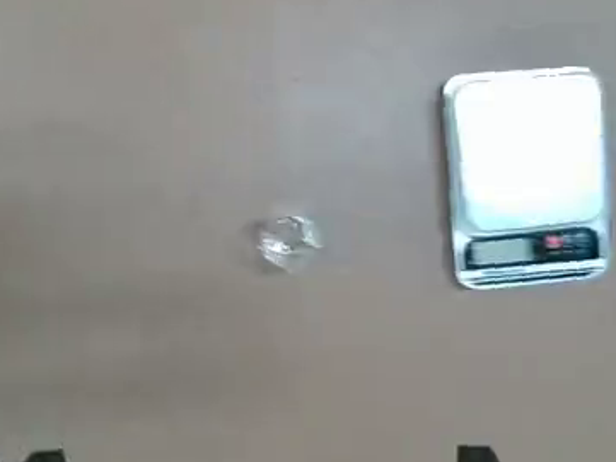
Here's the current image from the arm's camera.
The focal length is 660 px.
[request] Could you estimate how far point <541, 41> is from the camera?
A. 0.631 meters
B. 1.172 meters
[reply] A.
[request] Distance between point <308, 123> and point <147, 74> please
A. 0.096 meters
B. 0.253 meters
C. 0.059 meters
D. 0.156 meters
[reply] D.
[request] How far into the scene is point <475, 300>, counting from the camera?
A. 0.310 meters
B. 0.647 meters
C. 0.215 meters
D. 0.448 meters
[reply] B.
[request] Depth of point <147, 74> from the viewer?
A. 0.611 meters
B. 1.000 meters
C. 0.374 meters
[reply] A.
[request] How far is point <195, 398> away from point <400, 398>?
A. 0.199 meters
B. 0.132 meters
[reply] A.
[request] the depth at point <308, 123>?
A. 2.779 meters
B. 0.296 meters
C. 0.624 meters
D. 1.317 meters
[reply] C.
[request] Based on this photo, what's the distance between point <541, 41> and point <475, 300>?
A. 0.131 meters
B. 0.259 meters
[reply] B.
